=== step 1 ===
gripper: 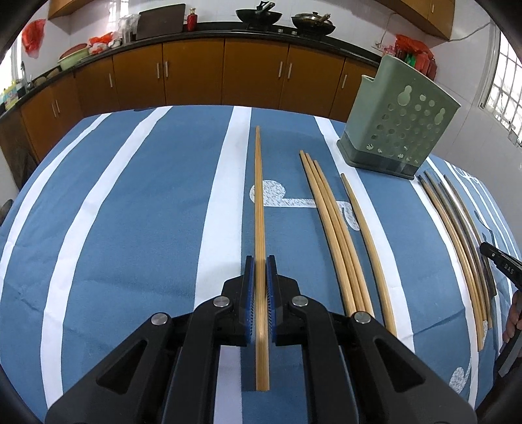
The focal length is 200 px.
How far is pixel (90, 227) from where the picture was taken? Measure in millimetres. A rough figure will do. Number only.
127

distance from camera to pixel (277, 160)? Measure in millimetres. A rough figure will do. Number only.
208

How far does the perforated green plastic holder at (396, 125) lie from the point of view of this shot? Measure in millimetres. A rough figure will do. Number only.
175

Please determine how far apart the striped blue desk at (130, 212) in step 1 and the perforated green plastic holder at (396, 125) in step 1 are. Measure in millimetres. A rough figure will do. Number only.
282

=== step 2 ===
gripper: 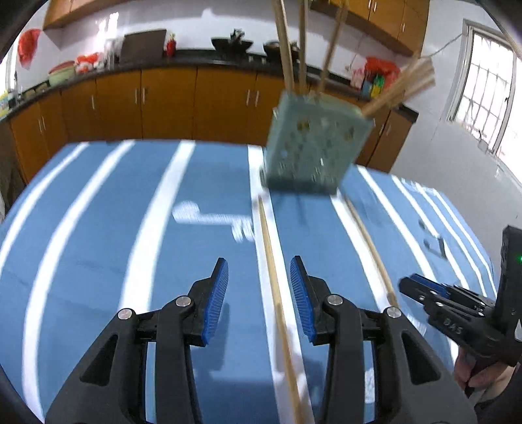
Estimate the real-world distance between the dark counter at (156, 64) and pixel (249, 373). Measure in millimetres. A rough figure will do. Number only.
1437

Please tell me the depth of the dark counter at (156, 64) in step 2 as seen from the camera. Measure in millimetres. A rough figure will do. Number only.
872

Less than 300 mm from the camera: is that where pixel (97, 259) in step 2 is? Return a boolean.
true

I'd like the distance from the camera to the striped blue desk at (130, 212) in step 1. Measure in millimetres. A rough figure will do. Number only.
143

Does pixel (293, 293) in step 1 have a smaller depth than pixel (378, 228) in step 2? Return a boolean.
true

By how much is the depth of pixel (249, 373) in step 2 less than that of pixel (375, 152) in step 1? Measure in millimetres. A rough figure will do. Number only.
89

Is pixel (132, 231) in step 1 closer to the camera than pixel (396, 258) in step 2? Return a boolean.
true

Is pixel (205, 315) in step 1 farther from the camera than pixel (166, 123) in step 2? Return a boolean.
false

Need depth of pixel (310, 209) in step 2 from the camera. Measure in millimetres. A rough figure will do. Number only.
282

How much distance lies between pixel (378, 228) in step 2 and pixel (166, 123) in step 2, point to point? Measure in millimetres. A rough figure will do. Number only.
1377

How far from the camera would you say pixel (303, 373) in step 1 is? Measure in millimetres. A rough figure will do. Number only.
88

